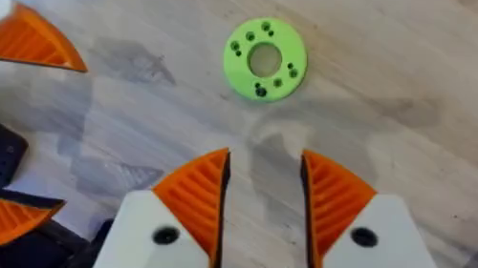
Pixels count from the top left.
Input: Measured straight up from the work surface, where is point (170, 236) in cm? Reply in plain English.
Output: Relative to the work surface, the height of point (170, 236) is 30.7 centimeters.
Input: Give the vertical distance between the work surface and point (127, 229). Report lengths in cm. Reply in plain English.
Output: Measured up from the work surface, point (127, 229) is at 30.9 centimeters.
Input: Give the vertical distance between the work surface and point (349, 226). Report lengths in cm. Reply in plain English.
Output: Point (349, 226) is 30.3 centimeters above the work surface.
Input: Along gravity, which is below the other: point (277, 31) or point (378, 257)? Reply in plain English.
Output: The one that's lower is point (277, 31).
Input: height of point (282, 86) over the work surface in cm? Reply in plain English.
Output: Relative to the work surface, the height of point (282, 86) is 1.9 centimeters.
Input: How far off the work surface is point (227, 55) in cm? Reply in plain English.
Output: Measured up from the work surface, point (227, 55) is at 1.8 centimeters.
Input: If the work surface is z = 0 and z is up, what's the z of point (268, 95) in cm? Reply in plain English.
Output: Relative to the work surface, the height of point (268, 95) is 1.9 centimeters.
